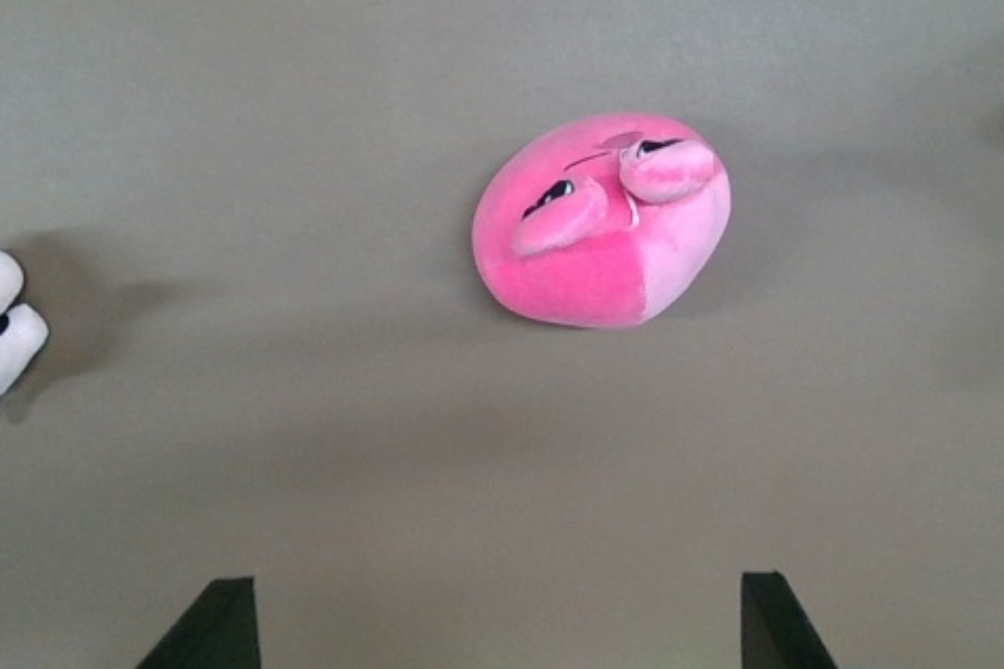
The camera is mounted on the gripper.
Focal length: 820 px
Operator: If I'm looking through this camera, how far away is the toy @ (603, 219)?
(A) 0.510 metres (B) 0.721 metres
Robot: A
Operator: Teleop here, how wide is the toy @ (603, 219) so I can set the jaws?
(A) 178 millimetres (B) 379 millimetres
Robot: A
